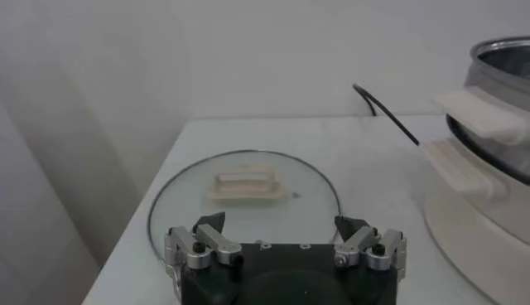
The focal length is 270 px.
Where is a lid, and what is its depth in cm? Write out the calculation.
Location: (275, 195)
Endpoints: (151, 207), (335, 192)
Size in pixels = √((335 − 151)² + (207 − 192)²) = 185 px
Physical size ≈ 28.0 cm
Depth = focal length × physical size / size in pixels = 270 × 28.0 / 185 = 40.9 cm
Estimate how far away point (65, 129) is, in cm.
65.2
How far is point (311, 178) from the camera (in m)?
0.452
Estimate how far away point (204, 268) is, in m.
0.142
